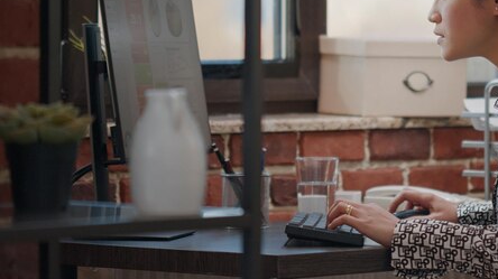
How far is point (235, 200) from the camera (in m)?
2.63
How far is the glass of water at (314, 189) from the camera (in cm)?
278.5
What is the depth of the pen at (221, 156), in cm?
268.6
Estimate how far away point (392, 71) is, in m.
3.51
